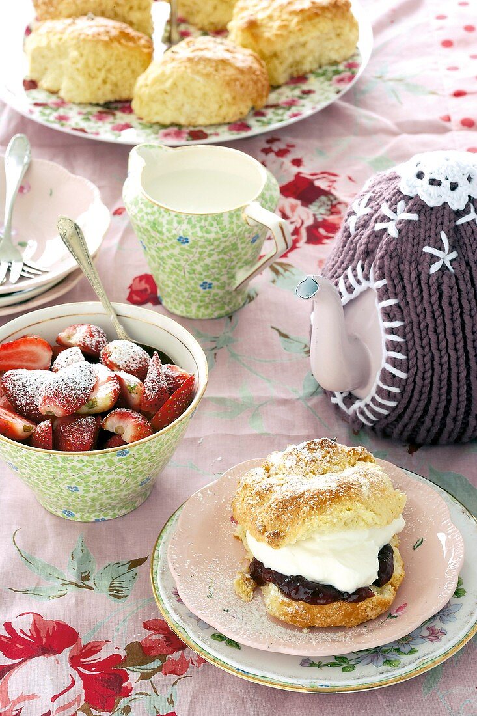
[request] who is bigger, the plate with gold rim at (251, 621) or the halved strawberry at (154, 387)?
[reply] plate with gold rim
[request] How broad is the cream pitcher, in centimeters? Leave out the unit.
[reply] 12
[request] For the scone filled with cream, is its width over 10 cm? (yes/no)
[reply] No.
